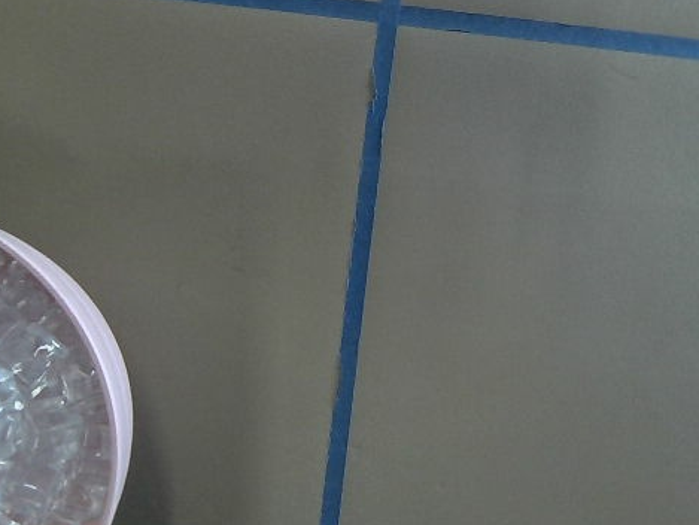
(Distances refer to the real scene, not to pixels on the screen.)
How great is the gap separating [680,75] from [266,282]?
24.0 centimetres

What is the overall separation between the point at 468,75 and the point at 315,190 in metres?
0.099

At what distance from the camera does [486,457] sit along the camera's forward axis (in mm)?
366

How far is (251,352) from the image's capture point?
36.6cm

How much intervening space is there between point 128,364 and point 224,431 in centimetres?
6.2

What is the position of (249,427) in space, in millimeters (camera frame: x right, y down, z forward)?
(-53, 88, 368)

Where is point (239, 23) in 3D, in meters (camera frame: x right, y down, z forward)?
(-0.056, -0.123, 0.358)

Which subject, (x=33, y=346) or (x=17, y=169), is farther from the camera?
(x=17, y=169)

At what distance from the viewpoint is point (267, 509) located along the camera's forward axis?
14.58 inches

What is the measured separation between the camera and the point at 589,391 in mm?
362

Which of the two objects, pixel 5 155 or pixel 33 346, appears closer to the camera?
pixel 33 346

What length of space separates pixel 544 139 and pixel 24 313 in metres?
0.266

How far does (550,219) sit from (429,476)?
151 mm

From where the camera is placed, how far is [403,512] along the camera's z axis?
368mm

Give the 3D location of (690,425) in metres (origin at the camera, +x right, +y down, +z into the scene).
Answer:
(0.182, 0.087, 0.361)

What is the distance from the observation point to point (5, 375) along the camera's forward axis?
314mm

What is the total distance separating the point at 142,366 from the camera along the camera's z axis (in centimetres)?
36.8

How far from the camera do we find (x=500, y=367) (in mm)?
363

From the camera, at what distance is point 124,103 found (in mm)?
361

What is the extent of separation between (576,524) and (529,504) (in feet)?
0.090

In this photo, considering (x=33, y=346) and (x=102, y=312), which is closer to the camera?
(x=33, y=346)
